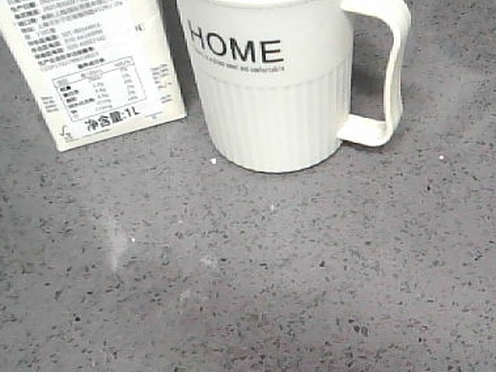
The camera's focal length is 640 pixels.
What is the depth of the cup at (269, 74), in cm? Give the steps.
Actual span ≈ 9.7 cm
Endpoints: (194, 74), (401, 74)
Apparent span = 401 − 194 = 207 px
Depth = focal length × actual span ÷ apparent span = 640 × 9.7 ÷ 207 = 30.0 cm
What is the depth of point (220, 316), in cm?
28.1
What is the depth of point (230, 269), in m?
0.297
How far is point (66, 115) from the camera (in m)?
0.326
